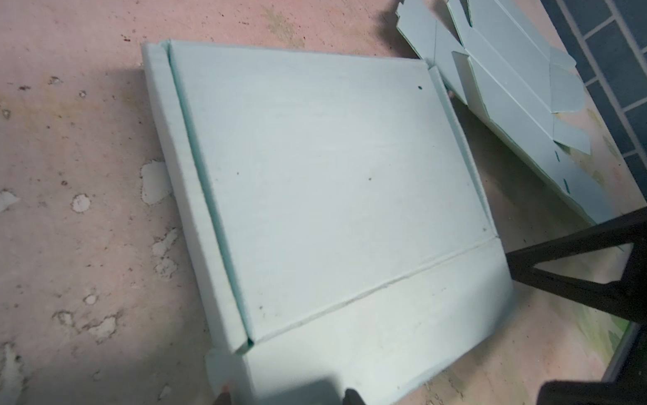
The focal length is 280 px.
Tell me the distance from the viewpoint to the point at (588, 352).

26.8 cm

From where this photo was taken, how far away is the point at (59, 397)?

7.8 cm

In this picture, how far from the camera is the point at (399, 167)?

14.8 cm

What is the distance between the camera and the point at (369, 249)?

12.0 cm

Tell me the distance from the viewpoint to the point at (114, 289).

9.8 cm

